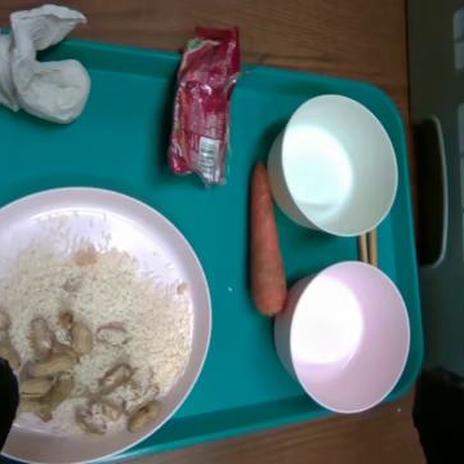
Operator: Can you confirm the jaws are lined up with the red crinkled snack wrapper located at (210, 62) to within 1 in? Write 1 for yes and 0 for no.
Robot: 0
